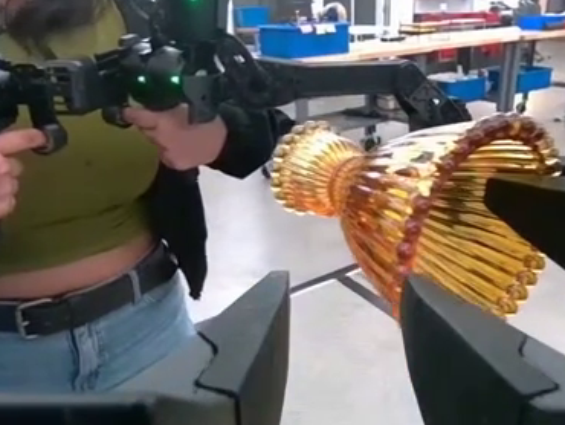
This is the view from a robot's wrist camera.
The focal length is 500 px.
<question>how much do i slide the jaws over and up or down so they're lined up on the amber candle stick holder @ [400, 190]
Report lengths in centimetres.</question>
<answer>right by 1.4 cm and up by 1.5 cm</answer>
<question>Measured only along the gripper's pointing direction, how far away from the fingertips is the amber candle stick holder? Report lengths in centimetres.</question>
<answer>2.8 cm</answer>
